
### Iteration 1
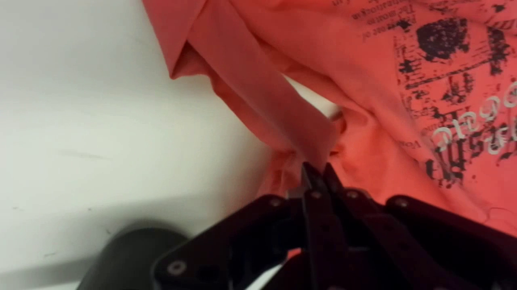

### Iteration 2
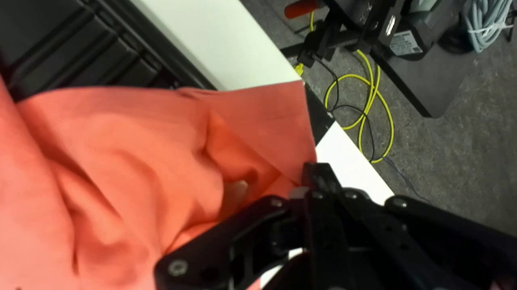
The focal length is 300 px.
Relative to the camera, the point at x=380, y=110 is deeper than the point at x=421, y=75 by 0.97 m.
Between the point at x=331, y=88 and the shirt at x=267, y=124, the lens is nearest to the shirt at x=267, y=124.
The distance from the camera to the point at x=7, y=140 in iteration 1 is 0.24 m.
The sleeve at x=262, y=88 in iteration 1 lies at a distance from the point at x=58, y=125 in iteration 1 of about 0.17 m.
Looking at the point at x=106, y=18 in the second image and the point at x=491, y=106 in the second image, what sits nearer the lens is the point at x=106, y=18 in the second image.
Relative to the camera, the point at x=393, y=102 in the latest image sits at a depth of 1.34 m.
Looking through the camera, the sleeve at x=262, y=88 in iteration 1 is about 0.18 m away.
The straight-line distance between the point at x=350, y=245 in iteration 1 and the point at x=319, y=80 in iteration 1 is 0.18 m.
